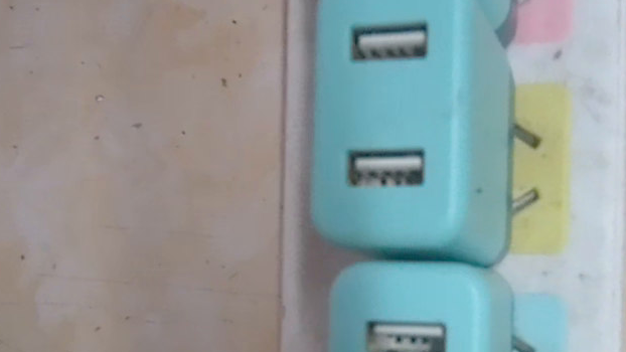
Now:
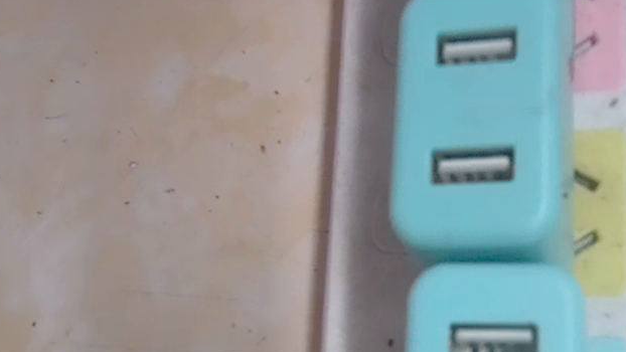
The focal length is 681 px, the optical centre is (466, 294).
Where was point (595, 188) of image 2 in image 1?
[536, 145]
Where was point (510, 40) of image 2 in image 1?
[423, 34]
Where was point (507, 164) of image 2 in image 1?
[419, 166]
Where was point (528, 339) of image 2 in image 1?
[438, 336]
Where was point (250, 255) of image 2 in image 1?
[218, 192]
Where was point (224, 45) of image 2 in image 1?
out of view
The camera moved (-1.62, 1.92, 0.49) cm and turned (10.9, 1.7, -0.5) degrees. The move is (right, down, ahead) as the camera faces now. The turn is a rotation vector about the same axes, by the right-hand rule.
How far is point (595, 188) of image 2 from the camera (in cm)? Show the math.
In image 1: (536, 145)
Lens distortion: small, but non-square pixels can throw off triangulation
Depth ≈ 14.2 cm
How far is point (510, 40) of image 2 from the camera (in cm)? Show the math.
In image 1: (423, 34)
Lens distortion: small, but non-square pixels can throw off triangulation
Depth ≈ 10.3 cm
